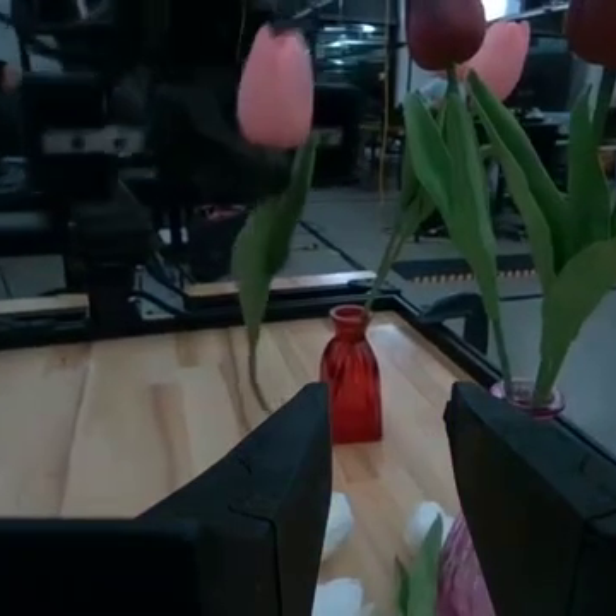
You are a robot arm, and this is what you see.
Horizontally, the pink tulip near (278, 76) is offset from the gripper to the left.
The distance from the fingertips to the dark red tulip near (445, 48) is 146 mm.
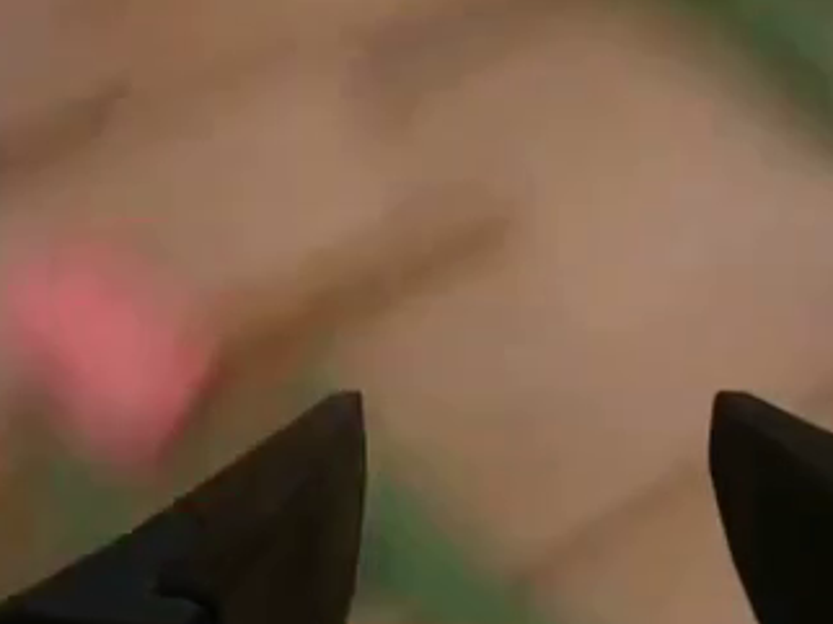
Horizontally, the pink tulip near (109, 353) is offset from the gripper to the left.
